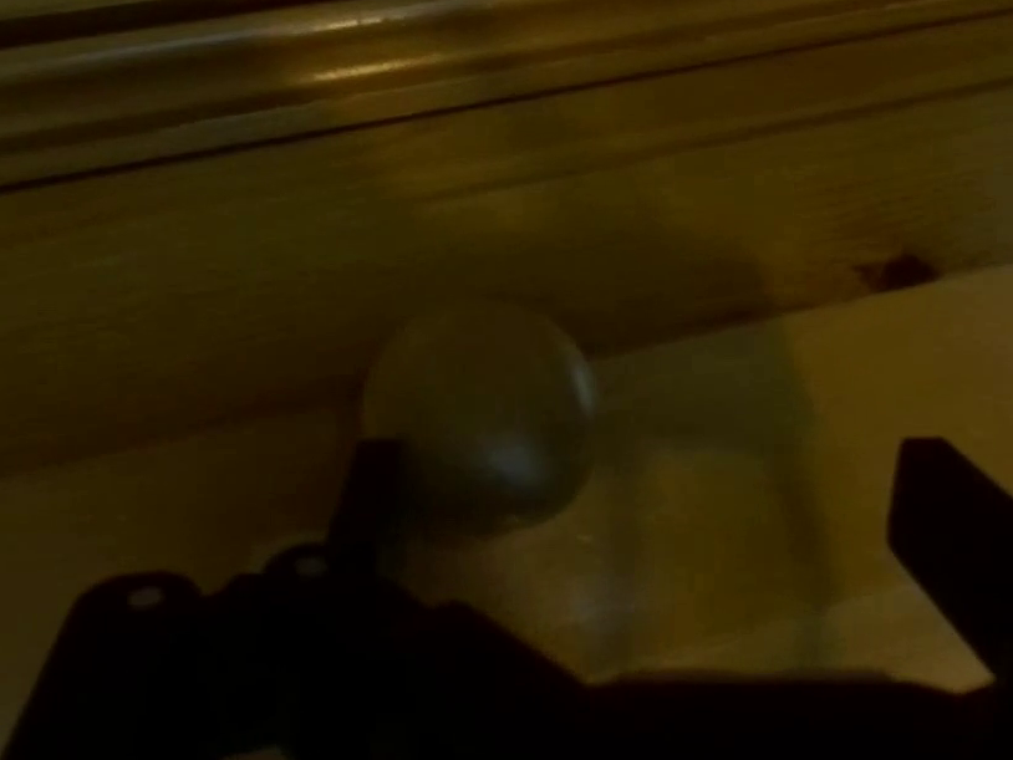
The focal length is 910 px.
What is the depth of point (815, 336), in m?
0.20
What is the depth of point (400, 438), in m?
0.16
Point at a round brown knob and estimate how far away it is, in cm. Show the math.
Pixel: (488, 394)
Endpoints: (465, 535), (491, 303)
Span in the image = √((491 - 465)² + (535 - 303)²) = 233 px
True span ≈ 4.4 cm
Depth = focal length · true span / span in the image = 910 · 4.4 / 233 = 17.2 cm
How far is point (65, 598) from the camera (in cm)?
16.2
